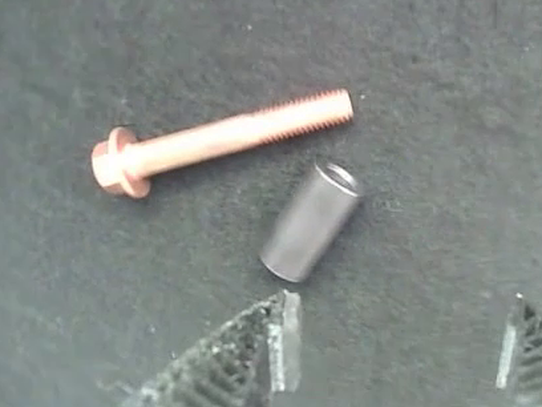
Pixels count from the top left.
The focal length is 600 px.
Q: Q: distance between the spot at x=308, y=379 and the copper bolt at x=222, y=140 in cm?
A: 8.9cm.
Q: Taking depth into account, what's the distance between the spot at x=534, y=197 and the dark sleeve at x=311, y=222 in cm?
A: 6.7cm.
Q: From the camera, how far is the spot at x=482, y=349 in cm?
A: 18.9cm.
